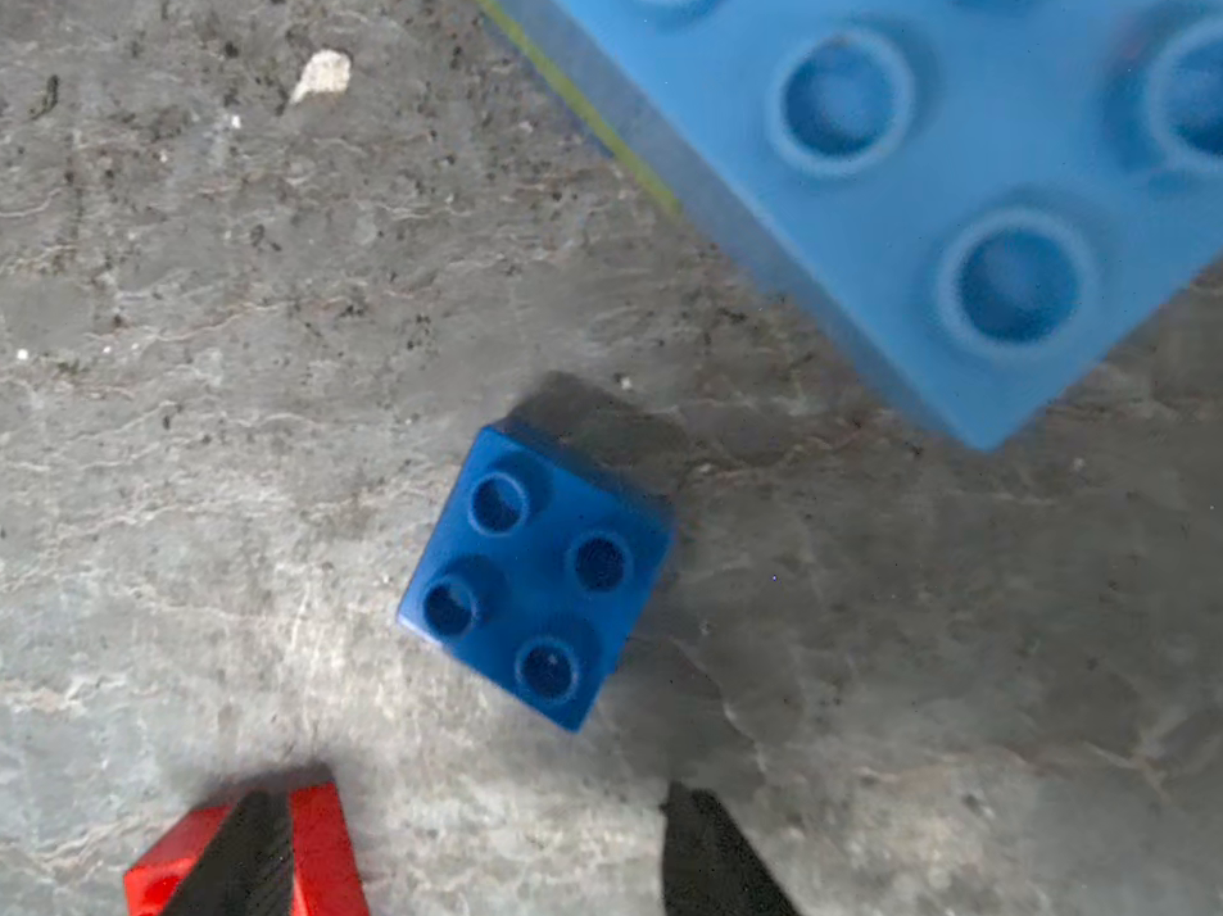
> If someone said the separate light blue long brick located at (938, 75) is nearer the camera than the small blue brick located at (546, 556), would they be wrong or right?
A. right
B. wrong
A
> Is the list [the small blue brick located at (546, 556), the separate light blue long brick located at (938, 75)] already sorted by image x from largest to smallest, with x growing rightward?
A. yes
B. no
B
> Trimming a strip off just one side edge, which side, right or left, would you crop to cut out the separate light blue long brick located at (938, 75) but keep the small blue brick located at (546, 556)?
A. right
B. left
A
